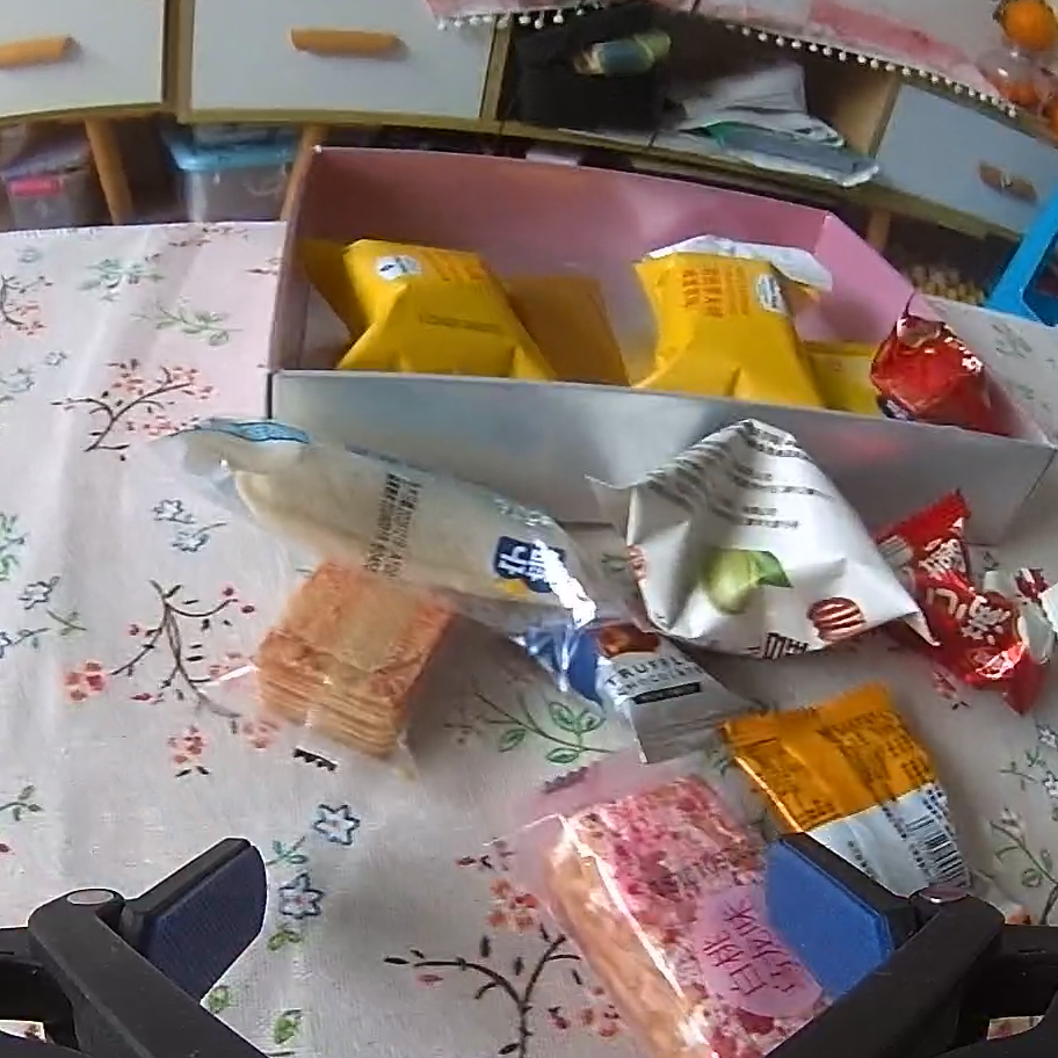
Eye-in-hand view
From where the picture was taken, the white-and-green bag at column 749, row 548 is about 18.6 cm away.
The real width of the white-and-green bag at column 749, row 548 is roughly 5.2 cm.
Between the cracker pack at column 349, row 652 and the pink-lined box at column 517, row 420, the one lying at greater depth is the pink-lined box.
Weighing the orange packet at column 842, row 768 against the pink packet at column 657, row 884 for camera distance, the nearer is the pink packet.
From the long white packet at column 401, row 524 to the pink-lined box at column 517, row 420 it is 4.9 cm.
